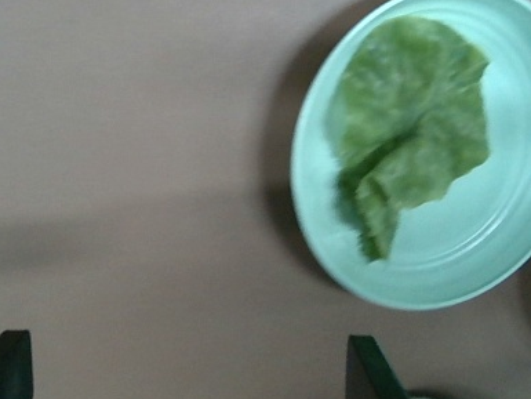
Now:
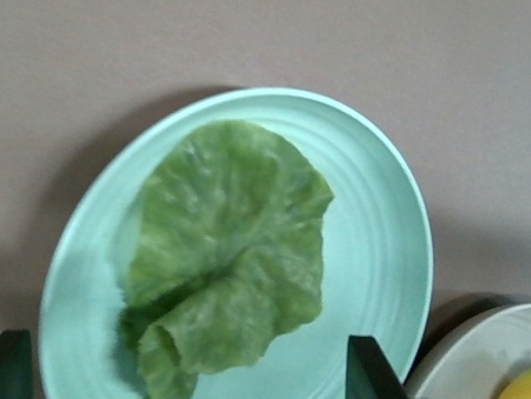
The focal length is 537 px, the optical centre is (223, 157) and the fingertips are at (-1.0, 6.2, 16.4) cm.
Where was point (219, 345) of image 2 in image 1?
[413, 187]
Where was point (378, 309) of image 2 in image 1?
out of view
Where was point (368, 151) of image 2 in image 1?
[516, 19]
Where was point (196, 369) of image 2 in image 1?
[399, 206]
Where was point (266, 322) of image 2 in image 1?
[446, 168]
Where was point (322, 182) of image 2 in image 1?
[476, 52]
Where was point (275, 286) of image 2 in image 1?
[449, 140]
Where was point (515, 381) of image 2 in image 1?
out of view
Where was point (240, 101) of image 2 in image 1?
[407, 1]
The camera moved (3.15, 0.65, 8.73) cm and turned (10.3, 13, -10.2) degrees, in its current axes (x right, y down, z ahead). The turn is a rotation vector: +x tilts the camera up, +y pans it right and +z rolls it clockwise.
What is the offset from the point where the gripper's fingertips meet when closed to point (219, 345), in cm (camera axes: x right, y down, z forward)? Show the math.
In image 1: (413, 187)
Lens distortion: small
Corrected for the turn = (413, 187) rotated by (-10.3, -13, 10.2) degrees = (272, 304)
Parallax in x = 272 - 219 = 53 px
Pixels from centre = 272 - 223 = 49 px
Depth = (focal length · move right - pixels from centre · move ahead) / parallax = (537 · 3.15 - 49 · 8.73) / 53 = (1691.55 - 427.77) / 53 = 1263.78 / 53 = 23.8 cm
Right of the camera = (x - centre x) · depth / focal length = (219 - 223) · 23.8 / 537 = -0.2 cm
Down from the camera = (y - centre y) · depth / focal length = (345 - 157) · 23.8 / 537 = 8.3 cm
Offset = (right, down, depth) - fingertips = (-0.2, 8.3, 23.8) - (-1.0, 6.2, 16.4) = (0.8, 2.1, 7.4) cm
If I closed now, would that point be between the fingertips? no
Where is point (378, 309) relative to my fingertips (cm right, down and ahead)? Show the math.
In image 1: out of view, so can't triangulate
Depth ≈ 28.9 cm
Right of the camera = (x - centre x) · depth / focal length = (378 - 223) · 28.9 / 537 = 8.3 cm
Down from the camera = (y - centre y) · depth / focal length = (309 - 157) · 28.9 / 537 = 8.2 cm
Offset = (right, down, depth) - fingertips = (8.3, 8.2, 28.9) - (-1.0, 6.2, 16.4) = (9.3, 2.0, 12.5) cm
If I closed now, would that point be between the fingertips? no
